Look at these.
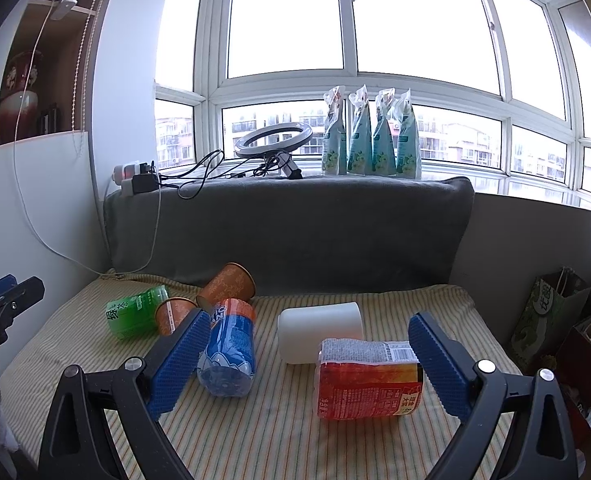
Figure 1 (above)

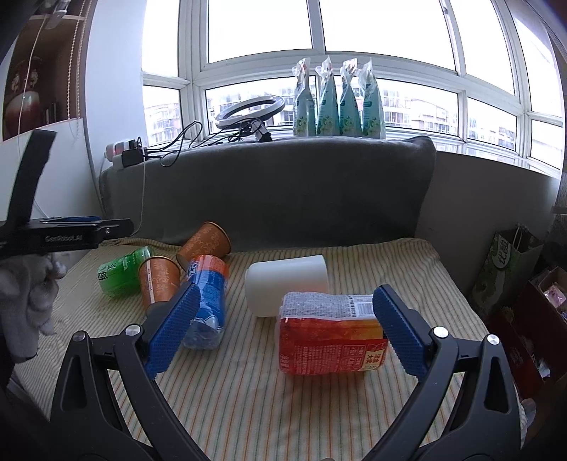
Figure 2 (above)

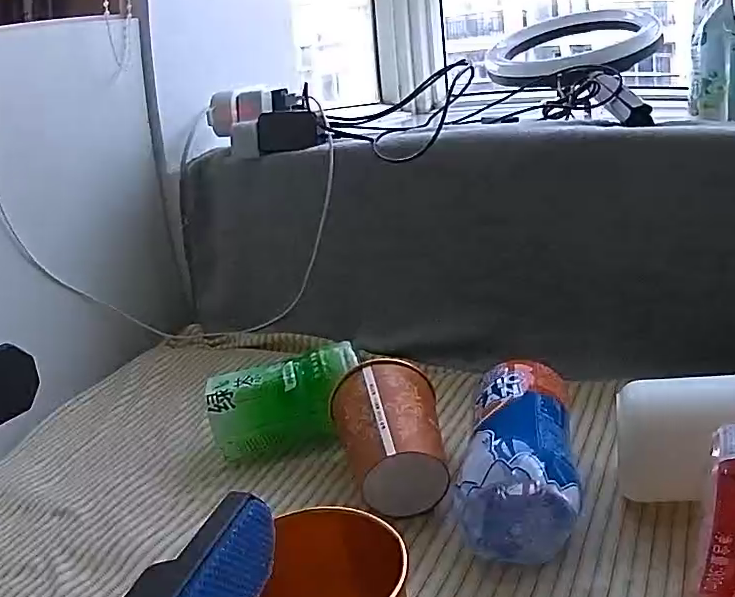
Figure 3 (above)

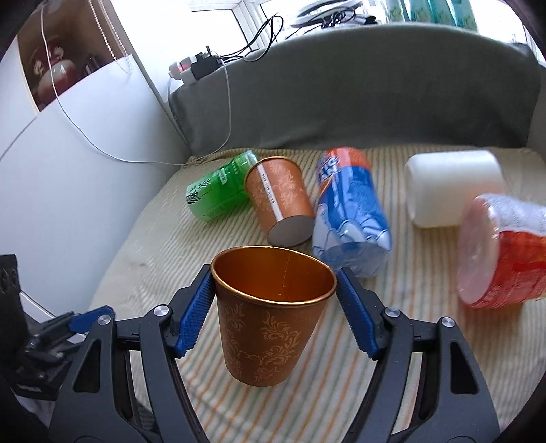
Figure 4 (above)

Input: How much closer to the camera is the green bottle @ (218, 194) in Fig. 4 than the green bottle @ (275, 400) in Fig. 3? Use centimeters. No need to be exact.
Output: 16
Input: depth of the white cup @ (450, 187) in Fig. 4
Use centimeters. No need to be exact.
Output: 13
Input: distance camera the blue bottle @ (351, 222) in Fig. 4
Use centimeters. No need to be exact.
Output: 15
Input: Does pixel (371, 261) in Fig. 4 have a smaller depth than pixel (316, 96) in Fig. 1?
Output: yes
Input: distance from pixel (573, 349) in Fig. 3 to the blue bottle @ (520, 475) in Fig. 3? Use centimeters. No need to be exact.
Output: 28
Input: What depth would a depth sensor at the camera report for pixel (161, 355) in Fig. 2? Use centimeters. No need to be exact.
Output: 6
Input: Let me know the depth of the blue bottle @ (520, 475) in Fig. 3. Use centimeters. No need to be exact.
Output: 29
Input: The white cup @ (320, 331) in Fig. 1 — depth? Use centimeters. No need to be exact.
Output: 28
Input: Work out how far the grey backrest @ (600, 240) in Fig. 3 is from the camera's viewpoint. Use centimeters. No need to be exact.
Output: 50
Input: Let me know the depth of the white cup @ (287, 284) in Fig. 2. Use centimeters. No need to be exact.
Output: 25
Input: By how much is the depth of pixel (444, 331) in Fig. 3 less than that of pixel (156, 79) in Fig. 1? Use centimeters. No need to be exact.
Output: 12
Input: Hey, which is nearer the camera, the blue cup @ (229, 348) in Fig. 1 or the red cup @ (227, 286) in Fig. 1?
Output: blue cup
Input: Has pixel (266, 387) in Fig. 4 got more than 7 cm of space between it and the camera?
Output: yes
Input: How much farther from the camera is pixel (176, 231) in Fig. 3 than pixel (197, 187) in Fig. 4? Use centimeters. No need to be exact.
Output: 49
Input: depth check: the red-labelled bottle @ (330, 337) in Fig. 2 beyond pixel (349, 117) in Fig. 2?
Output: no
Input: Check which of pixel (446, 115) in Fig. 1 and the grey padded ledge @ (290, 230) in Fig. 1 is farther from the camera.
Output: pixel (446, 115) in Fig. 1
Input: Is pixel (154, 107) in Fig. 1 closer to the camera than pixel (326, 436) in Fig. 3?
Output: no
